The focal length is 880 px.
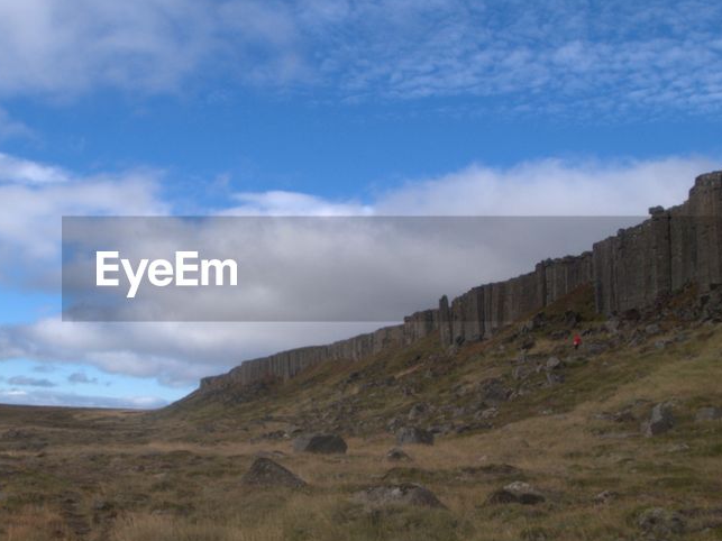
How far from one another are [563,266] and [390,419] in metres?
23.7

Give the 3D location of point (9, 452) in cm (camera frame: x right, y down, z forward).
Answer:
(-1530, 796, 3726)

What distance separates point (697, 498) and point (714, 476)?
303 centimetres

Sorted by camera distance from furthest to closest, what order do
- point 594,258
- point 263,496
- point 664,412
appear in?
point 594,258 → point 664,412 → point 263,496

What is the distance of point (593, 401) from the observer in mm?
36755

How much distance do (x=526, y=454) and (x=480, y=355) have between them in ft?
116

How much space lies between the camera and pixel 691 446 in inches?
972

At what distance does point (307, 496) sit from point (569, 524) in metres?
5.92

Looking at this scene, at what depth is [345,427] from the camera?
50345 mm

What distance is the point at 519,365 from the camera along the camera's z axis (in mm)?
51761

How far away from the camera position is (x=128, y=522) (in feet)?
56.8

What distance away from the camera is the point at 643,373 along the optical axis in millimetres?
38274

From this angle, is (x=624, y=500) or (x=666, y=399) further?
(x=666, y=399)

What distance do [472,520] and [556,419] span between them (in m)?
19.5

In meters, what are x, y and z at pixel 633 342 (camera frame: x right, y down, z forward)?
(13.49, 3.63, 45.70)

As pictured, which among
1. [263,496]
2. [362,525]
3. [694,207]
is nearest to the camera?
[362,525]

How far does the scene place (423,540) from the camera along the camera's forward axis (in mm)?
14760

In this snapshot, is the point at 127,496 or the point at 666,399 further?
the point at 666,399

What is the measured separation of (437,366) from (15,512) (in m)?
49.6

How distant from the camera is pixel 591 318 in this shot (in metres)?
58.9

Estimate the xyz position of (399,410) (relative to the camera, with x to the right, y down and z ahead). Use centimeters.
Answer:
(213, 817, 5202)

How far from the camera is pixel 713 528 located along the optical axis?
14.4 metres

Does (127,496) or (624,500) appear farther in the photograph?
(127,496)
